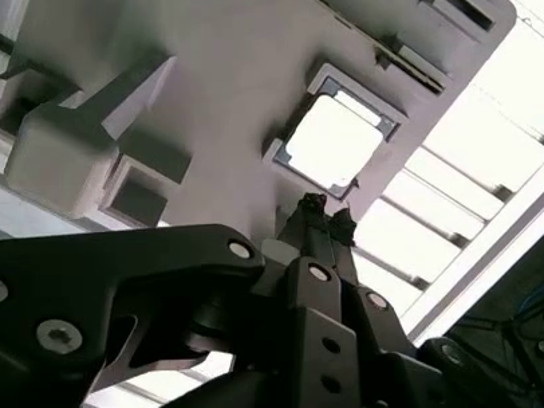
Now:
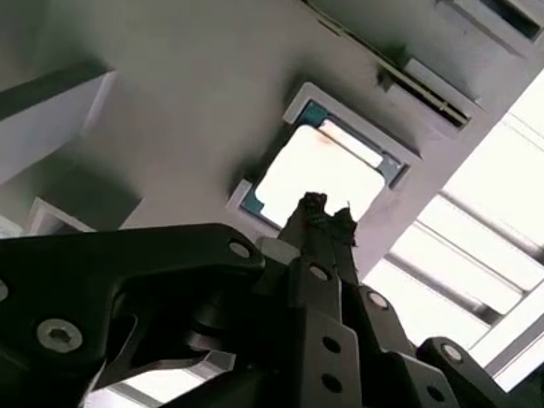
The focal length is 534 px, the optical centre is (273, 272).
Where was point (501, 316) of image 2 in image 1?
[469, 241]
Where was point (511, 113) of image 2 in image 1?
[472, 83]
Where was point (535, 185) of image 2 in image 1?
[492, 138]
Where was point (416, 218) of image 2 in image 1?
[403, 165]
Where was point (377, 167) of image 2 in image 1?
[376, 125]
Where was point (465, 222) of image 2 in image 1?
[441, 167]
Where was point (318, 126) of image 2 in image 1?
[333, 96]
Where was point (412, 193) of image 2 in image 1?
[401, 146]
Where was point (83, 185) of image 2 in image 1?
[150, 146]
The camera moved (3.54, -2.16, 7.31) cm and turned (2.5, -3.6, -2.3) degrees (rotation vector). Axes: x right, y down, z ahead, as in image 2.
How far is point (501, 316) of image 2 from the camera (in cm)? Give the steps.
In image 1: (469, 241)
Lens distortion: small
With the camera's turn undone = (469, 241) rotated by (-2.5, 3.6, 2.3) degrees = (508, 273)
Disparity in y = 273 - 316 = -43 px
Pixels from centre = 273 - 272 = 1 px
Depth = (focal length · move down - pixels from centre · move ahead) / disparity = (534 · (-2.16) - 1 · 7.31) / (-43) = (-1153.44 - 7.31) / (-43) = -1160.75 / (-43) = 27.0 cm
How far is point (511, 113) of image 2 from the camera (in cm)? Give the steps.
In image 1: (472, 83)
Lens distortion: small
With the camera's turn undone = (472, 83) rotated by (-2.5, 3.6, 2.3) degrees = (515, 113)
Disparity in x = 515 - 511 = 4 px, too small to triangulate
Depth by eye ≈ 21.8 cm
